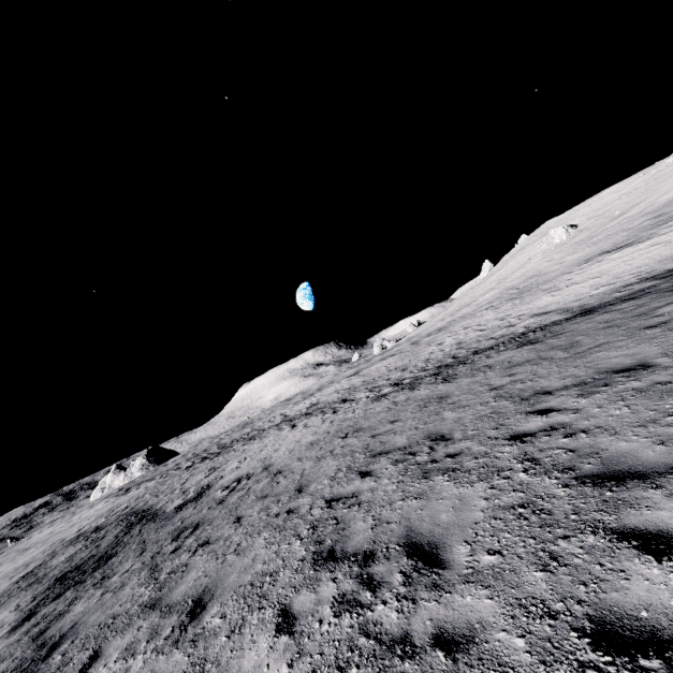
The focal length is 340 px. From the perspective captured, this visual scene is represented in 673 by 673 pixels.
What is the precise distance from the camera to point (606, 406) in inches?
230

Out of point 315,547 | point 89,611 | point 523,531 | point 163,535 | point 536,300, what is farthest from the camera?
point 536,300

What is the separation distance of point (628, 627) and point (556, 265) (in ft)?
139

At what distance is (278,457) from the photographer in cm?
1602

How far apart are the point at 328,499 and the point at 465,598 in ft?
15.6

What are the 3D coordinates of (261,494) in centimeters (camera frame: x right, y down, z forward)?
(-243, 512, 1105)

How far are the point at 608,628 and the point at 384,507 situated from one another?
3.87 meters

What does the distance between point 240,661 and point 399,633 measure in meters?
2.09

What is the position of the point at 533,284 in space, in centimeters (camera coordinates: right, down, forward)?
(1960, -504, 3406)

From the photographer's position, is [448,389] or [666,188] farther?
[666,188]

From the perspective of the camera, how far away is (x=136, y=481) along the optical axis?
5588 centimetres

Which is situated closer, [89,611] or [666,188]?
[89,611]

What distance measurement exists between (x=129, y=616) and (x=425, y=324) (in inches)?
2984

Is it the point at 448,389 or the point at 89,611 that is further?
the point at 448,389

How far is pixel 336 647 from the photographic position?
3.55 metres

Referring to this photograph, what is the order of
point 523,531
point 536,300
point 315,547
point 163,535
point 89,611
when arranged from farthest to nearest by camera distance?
point 536,300 > point 163,535 > point 89,611 > point 315,547 > point 523,531

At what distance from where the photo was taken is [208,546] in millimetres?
8509

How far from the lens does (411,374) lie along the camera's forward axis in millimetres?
22765

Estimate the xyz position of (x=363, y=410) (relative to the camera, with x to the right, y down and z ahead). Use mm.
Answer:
(1384, 3863, 17690)

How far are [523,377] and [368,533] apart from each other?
22.6 ft

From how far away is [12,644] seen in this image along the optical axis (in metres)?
8.36

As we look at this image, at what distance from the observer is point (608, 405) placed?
19.3 feet

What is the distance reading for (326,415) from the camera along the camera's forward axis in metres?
22.6
